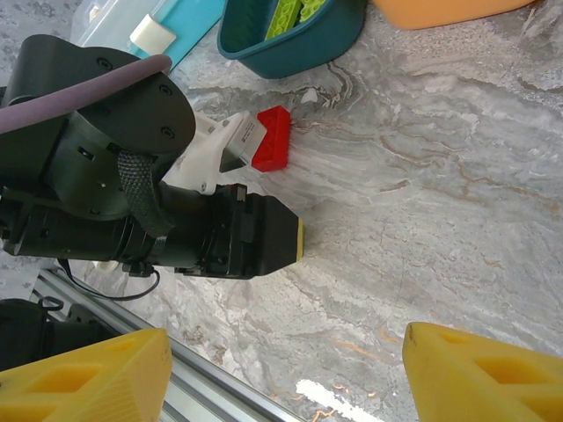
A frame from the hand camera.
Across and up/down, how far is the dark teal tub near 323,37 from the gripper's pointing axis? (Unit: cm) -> right by 3.8, then up by 8.3
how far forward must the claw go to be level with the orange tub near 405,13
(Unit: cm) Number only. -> 25.5
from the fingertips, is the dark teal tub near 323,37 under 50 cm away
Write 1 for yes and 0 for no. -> 1
